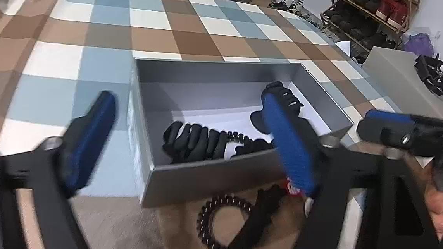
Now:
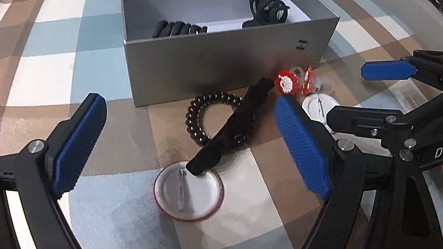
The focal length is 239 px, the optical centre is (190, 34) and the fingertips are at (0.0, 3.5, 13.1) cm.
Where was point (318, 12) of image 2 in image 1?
[329, 112]
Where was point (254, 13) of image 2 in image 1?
[264, 103]
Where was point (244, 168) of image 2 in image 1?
out of view
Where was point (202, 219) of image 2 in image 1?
out of view
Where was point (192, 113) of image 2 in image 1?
[203, 219]
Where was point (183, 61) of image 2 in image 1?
[201, 179]
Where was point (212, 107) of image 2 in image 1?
[223, 210]
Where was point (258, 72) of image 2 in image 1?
[268, 175]
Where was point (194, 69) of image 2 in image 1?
[210, 179]
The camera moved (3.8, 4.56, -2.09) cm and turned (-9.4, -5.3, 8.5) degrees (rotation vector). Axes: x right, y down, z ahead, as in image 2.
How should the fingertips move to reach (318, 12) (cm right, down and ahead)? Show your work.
In image 1: (329, 112)
Lens distortion: too large to triangulate
Estimated depth ≈ 21.1 cm
Right of the camera ≈ 12.6 cm
Down from the camera ≈ -2.2 cm
From the fingertips = (right, down, depth) - fingertips = (12.6, -2.2, 21.1) - (0.0, 3.5, 13.1) = (12.6, -5.7, 8.0) cm
Between the fingers? no
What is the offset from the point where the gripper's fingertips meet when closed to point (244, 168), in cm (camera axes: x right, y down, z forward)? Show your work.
In image 1: out of view, so can't triangulate
Estimated depth ≈ 14.1 cm
Right of the camera ≈ 3.7 cm
Down from the camera ≈ 9.1 cm
From the fingertips = (right, down, depth) - fingertips = (3.7, 9.1, 14.1) - (0.0, 3.5, 13.1) = (3.7, 5.6, 1.0) cm
Between the fingers? no
